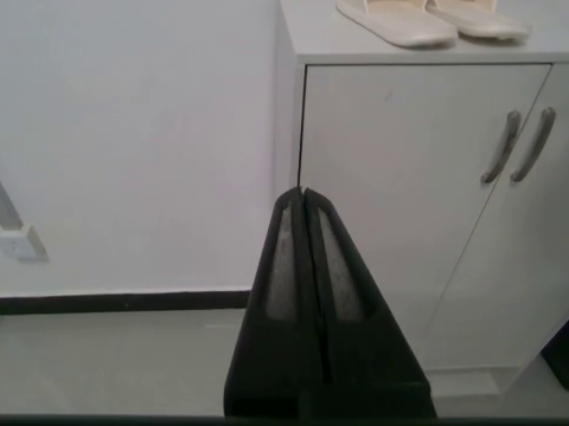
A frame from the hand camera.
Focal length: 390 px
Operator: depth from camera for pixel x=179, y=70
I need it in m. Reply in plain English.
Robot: The depth is 0.701 m.
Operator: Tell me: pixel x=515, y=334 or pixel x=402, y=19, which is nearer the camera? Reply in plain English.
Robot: Should be pixel x=402, y=19.
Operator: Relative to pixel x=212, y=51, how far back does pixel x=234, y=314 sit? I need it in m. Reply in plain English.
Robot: Around 0.406 m, I think.
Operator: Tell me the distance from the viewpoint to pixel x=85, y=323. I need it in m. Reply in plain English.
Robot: The depth is 1.051 m.
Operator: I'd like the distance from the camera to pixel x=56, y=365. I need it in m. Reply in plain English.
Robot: Close to 0.968 m.
